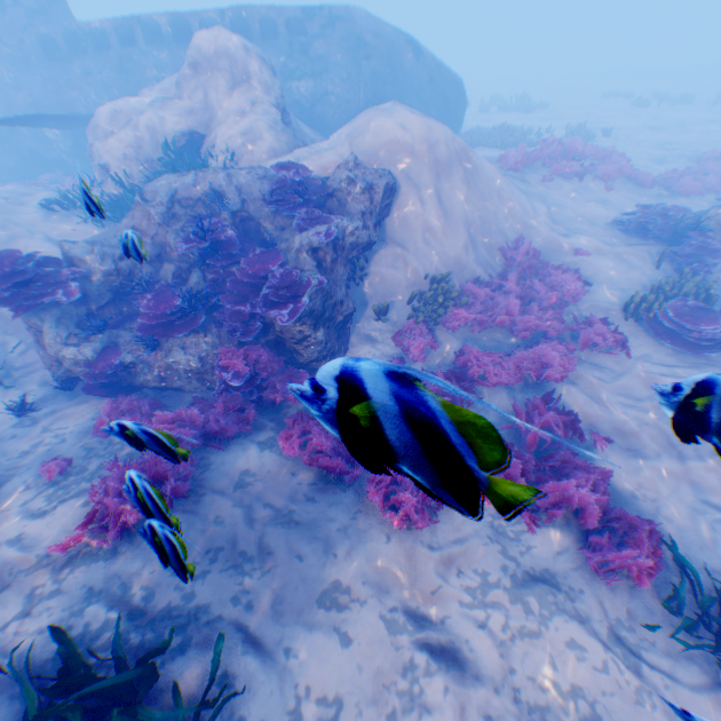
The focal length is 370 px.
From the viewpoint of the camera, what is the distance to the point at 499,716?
12.6 feet

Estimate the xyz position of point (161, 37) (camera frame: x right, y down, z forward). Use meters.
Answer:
(-9.24, -15.05, 17.04)

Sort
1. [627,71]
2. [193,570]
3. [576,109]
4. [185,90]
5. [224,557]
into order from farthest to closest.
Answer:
[627,71]
[576,109]
[185,90]
[224,557]
[193,570]

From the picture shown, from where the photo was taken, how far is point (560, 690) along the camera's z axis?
13.2ft

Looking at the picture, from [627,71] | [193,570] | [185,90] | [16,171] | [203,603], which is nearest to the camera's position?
[193,570]

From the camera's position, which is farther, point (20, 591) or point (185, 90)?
point (185, 90)

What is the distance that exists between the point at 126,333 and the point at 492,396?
812 centimetres

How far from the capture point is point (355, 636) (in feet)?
14.1

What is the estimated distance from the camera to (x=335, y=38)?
1723 cm

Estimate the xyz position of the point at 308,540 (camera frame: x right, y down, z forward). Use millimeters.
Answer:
(-716, 2484, 5035)

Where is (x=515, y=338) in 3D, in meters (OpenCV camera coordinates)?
(3.97, -0.57, 9.39)

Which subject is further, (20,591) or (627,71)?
(627,71)

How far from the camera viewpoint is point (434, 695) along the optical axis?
3.96 m

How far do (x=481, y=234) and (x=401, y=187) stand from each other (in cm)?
286

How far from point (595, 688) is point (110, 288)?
1094 cm

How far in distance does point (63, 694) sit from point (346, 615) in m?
2.72

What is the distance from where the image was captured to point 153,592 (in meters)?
4.28

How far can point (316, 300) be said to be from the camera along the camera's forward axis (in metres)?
7.49

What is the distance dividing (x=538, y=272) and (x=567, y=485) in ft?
24.1

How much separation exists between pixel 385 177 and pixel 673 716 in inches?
407

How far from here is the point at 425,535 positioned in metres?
5.21

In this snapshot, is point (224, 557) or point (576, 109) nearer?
point (224, 557)

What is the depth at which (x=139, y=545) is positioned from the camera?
471 cm
